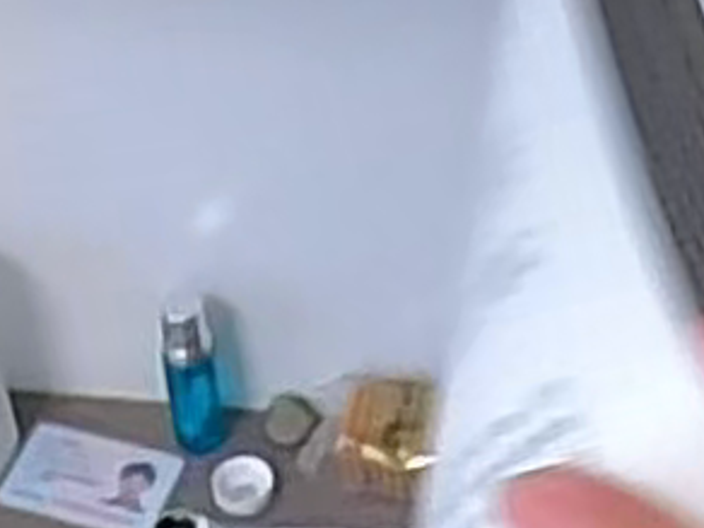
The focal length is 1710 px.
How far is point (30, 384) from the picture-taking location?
936mm

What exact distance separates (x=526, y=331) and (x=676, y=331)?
33 mm

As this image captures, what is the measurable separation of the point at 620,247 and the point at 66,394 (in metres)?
0.696

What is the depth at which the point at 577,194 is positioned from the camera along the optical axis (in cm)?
28.9

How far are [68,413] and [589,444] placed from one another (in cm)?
68.5

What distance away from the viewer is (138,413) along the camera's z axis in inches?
36.44

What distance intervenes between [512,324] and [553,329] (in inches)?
0.44

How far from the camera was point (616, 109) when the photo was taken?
0.291 metres

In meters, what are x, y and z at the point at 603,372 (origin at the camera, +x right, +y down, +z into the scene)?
(0.041, 0.017, 0.276)

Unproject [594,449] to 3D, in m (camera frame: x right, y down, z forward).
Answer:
(0.039, 0.030, 0.273)

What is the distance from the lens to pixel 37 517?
2.867 feet

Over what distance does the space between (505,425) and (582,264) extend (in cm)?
3.0

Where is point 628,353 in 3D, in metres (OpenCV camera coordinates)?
(0.044, 0.014, 0.273)

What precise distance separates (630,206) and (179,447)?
65.2 cm

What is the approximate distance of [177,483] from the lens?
0.885 metres

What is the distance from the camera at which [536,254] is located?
0.295 meters

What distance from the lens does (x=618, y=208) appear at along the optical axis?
282 millimetres

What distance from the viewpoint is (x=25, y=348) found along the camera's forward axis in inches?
36.55
